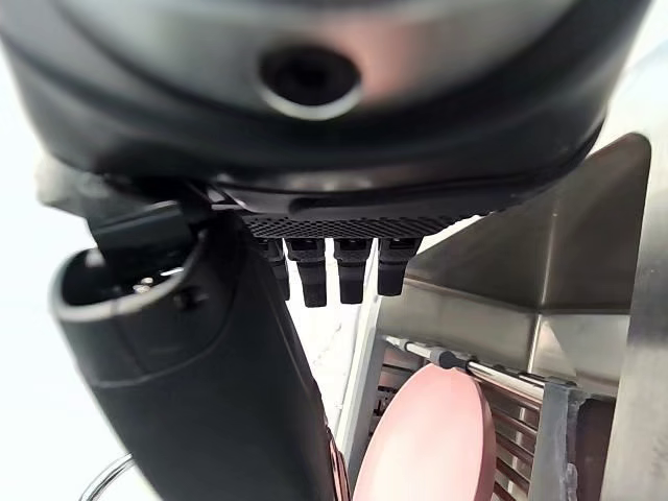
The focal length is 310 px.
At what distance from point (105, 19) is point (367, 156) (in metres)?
0.04

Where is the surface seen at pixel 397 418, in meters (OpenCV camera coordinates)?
(0.068, 0.169, 0.342)

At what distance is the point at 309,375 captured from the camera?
0.08 metres

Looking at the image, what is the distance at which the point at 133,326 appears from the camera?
50 millimetres

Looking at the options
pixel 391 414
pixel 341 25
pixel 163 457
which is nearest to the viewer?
pixel 341 25

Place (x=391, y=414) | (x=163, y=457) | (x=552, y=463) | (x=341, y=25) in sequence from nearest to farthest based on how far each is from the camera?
(x=341, y=25) → (x=163, y=457) → (x=552, y=463) → (x=391, y=414)

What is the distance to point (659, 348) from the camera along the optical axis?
80mm

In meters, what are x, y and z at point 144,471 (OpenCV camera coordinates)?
(-0.037, 0.041, 0.061)

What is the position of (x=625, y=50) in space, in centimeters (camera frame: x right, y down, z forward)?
(4.2, -3.1, 4.4)

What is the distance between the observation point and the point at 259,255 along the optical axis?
68 mm

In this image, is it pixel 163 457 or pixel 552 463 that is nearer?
pixel 163 457

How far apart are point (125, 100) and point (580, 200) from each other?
8.98 inches

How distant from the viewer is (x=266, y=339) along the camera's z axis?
65 millimetres

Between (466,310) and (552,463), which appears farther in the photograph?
(466,310)

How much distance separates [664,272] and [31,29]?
0.464 feet

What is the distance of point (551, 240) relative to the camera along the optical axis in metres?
0.26

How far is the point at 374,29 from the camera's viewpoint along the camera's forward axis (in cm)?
3.9

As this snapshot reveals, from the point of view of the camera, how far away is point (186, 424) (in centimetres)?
5.9

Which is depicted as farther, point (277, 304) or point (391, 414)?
point (391, 414)

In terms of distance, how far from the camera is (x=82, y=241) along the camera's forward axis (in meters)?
0.47

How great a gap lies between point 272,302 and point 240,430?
0.03 meters

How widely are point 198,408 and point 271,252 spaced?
86 millimetres

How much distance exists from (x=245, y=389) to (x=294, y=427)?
0.02 metres
